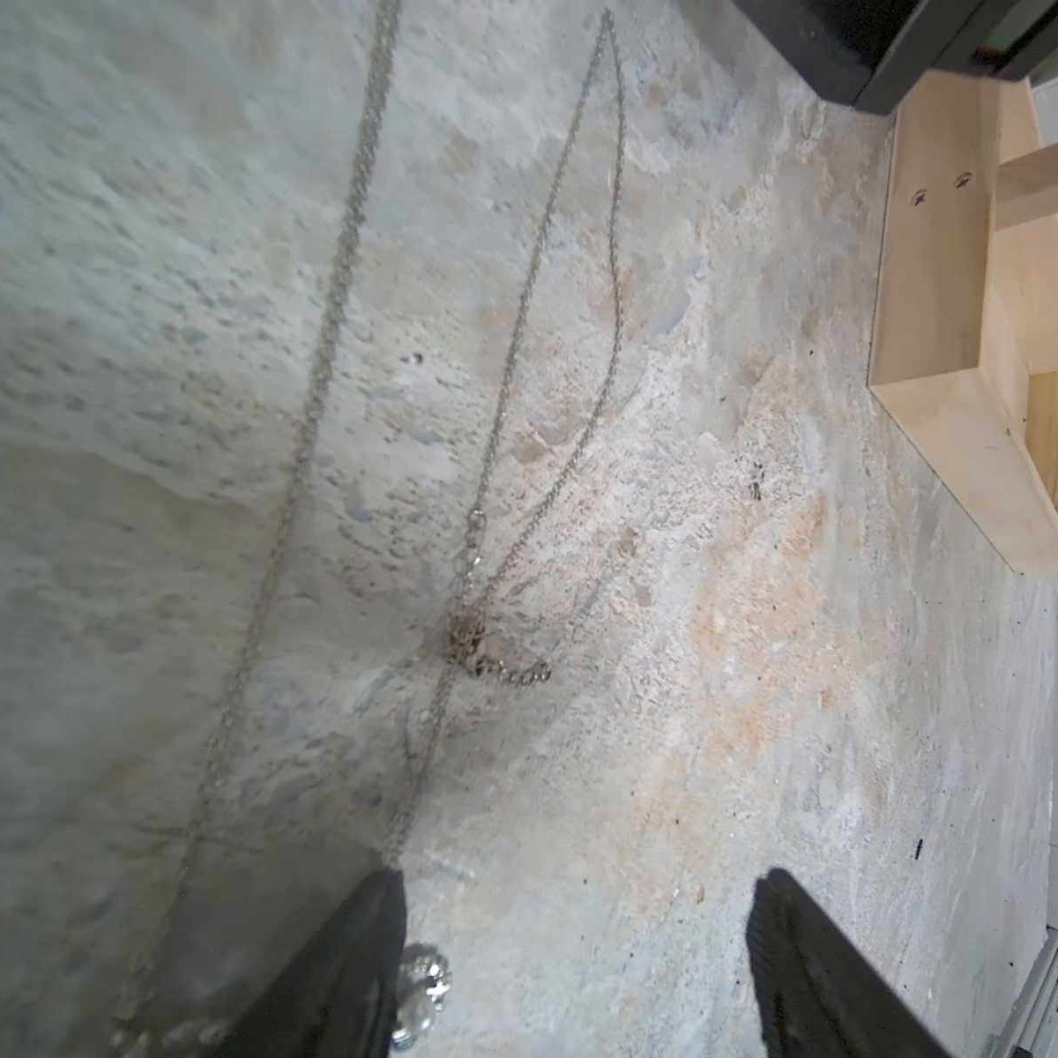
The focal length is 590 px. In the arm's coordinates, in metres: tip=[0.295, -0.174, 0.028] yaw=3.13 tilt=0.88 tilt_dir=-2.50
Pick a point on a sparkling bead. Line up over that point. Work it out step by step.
Sparkling bead: at (417, 1003)
Going straight down, the gripper lands at: (491, 842)
Gap right in the image ≈ -0.015 m
Gap up in the image ≈ -0.021 m
Image right, in the arm's axes = (cos(yaw), sin(yaw)) = (cos(3.13), sin(3.13)) = (-1.000, 0.012)
Image up, in the arm's axes = (-sin(yaw), cos(yaw)) = (-0.012, -1.000)
Move = gap right × image right + gap up × image up = -0.015 × (-1.000, 0.012) + (-0.021) × (-0.012, -1.000) = (0.015, 0.021) m
New position = tip + move = (0.295, -0.174) + (0.015, 0.021) = (0.310, -0.153) m
Length of the move = √(0.015² + 0.021²) = 0.026 m
Lined up already (within 0.02 m)? 0.026 ≥ 0.02, so no
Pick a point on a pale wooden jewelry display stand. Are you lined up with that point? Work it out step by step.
Pale wooden jewelry display stand: at (964, 365)
Going straight down, the gripper lands at: (491, 842)
Gap right in the image ≈ 0.188 m
Gap up in the image ≈ 0.118 m
Image right, in the arm's axes = (cos(yaw), sin(yaw)) = (cos(3.13), sin(3.13)) = (-1.000, 0.012)
Image up, in the arm's axes = (-sin(yaw), cos(yaw)) = (-0.012, -1.000)
Move = gap right × image right + gap up × image up = 0.188 × (-1.000, 0.012) + 0.118 × (-0.012, -1.000) = (-0.189, -0.116) m
New position = tip + move = (0.295, -0.174) + (-0.189, -0.116) = (0.106, -0.290) m
Length of the move = √((-0.189)² + (-0.116)²) = 0.222 m
Lined up (within 0.02 m)? 0.222 ≥ 0.02, so no
